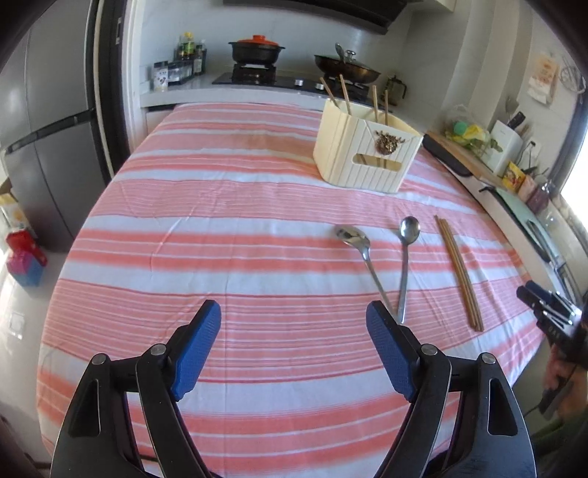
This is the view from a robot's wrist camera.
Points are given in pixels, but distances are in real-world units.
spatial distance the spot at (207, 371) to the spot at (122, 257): 157 mm
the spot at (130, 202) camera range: 260 mm
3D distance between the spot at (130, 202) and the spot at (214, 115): 390 mm
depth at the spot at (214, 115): 520 mm
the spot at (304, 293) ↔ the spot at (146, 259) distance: 173 mm
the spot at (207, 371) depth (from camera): 152 mm
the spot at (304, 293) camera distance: 221 mm
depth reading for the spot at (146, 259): 209 mm
